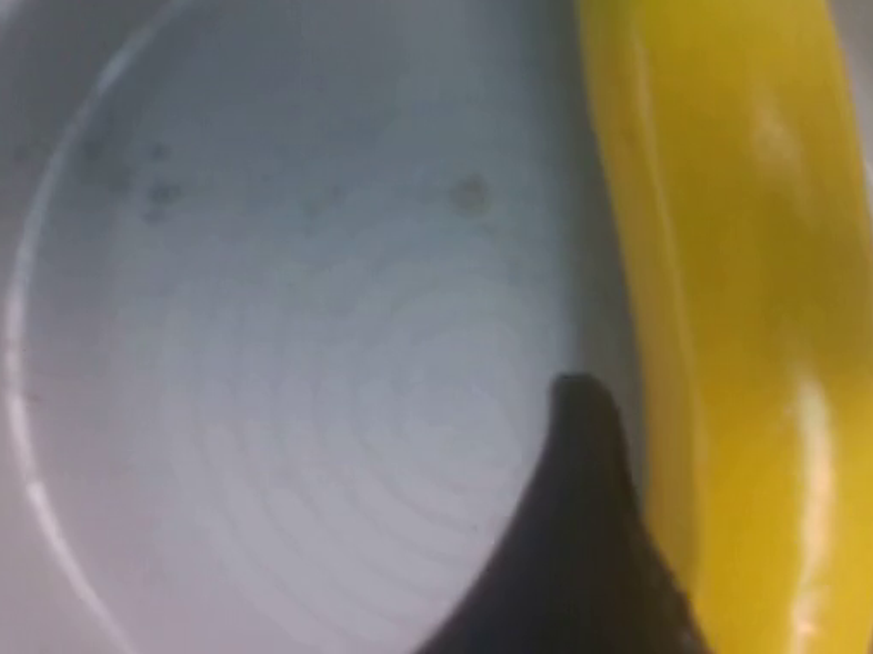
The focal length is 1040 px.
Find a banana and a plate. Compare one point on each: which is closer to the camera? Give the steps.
Banana: pixel (734, 224), depth ≈ 13.3 cm
Plate: pixel (297, 295), depth ≈ 17.7 cm
Depths: 13.3 < 17.7
Closer: banana
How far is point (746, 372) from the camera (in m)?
0.14
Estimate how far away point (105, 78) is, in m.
0.17
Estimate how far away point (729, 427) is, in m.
0.14
